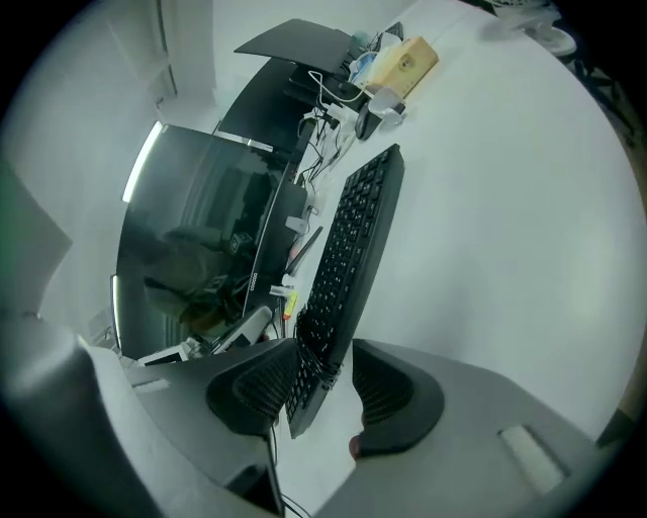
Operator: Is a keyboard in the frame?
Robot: yes
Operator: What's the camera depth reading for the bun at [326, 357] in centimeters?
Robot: no bun visible
